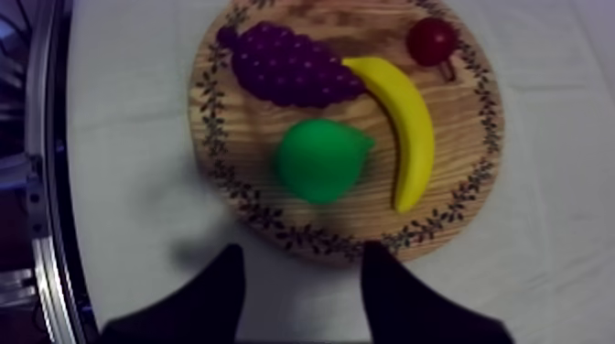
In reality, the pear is 6.0 cm wide.
